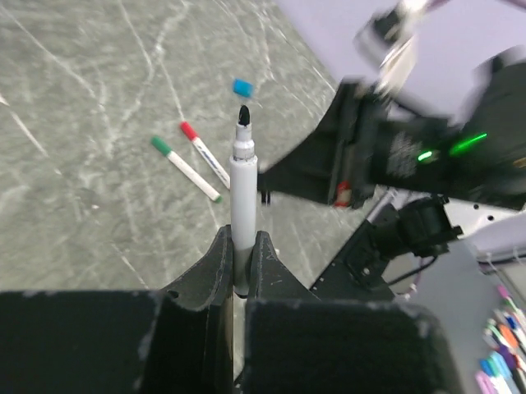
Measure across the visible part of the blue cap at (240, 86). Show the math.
Real span ~ 3.5 cm
Endpoints: (233, 84), (252, 92)
Apparent span = sqrt((252 - 233)**2 + (92 - 84)**2) = 21 px
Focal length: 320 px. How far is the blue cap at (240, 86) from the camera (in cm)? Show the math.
Distance from the camera = focal length * real span / apparent span = 320 * 3.5 / 21 = 53.3 cm
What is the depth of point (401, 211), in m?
0.507
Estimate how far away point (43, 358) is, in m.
0.031
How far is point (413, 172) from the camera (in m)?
0.231
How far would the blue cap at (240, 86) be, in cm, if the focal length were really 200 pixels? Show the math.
Distance from the camera = focal length * real span / apparent span = 200 * 3.5 / 21 = 33.3 cm
